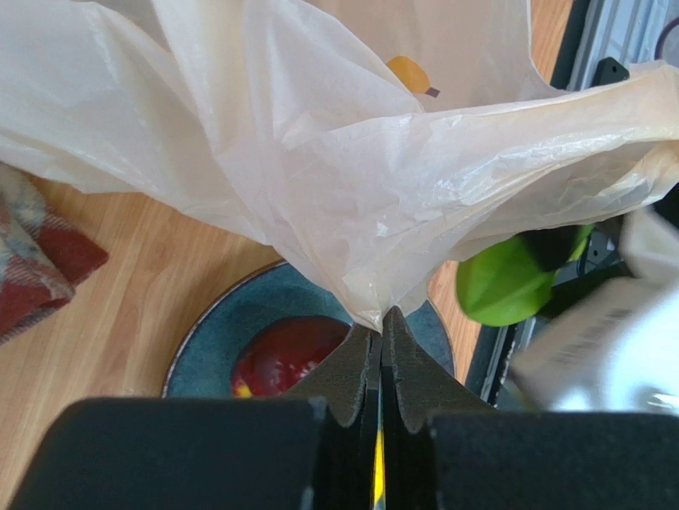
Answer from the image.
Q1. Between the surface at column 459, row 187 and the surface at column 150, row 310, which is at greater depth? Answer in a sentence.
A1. I'd go with the surface at column 150, row 310.

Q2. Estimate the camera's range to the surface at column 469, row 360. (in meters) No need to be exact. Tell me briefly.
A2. Approximately 0.39 m.

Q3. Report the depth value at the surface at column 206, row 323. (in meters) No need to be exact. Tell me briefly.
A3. 0.28 m from the camera.

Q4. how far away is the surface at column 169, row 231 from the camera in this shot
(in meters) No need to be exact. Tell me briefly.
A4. Depth: 0.30 m.

